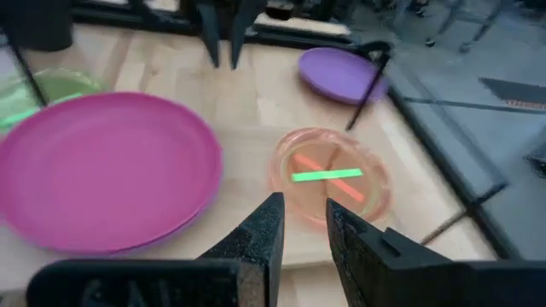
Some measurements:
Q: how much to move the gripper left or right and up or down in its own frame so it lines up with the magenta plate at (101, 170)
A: 0.185 m to the left / 0.057 m down
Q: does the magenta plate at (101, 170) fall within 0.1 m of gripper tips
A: Nope
